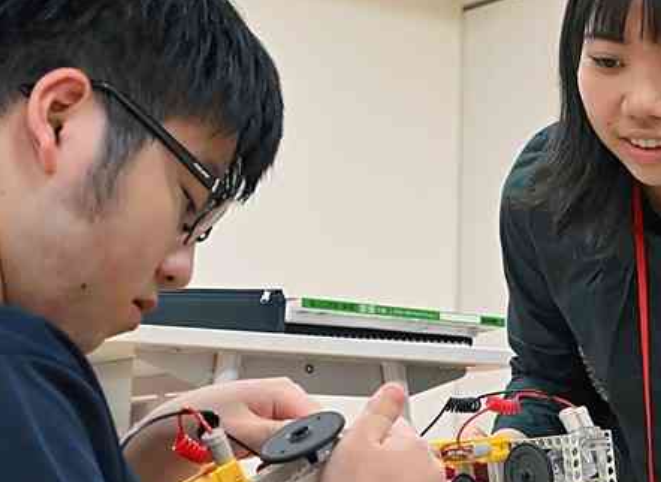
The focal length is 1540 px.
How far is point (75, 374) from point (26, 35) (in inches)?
8.3

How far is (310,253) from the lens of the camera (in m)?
4.55

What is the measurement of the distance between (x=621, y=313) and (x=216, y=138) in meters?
0.77

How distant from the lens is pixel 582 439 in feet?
4.04

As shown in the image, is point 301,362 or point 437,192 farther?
point 437,192

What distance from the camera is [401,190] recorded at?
4.76 metres

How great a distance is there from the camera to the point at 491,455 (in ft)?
3.98

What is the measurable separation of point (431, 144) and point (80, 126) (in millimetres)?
4023

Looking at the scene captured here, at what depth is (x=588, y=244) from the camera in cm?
160

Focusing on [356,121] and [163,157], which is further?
[356,121]

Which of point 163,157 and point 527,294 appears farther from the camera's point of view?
point 527,294

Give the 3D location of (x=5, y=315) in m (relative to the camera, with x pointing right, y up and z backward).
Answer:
(-0.16, -0.04, -0.75)

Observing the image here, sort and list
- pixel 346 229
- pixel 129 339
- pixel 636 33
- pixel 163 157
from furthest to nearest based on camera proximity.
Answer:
pixel 346 229, pixel 129 339, pixel 636 33, pixel 163 157

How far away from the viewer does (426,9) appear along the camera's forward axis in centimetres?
485

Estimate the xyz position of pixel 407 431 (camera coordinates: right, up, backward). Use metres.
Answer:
(0.05, -0.11, -0.92)

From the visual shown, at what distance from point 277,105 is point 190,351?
1476 mm

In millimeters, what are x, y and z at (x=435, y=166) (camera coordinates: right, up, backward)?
(332, 233, -4835)

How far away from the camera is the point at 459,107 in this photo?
4.90 meters

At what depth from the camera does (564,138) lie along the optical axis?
163 centimetres

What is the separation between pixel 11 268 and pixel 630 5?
0.80 m

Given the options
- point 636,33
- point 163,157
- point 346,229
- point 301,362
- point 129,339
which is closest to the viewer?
point 163,157

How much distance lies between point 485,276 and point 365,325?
2.11 m

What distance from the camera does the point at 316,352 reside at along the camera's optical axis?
98.8 inches
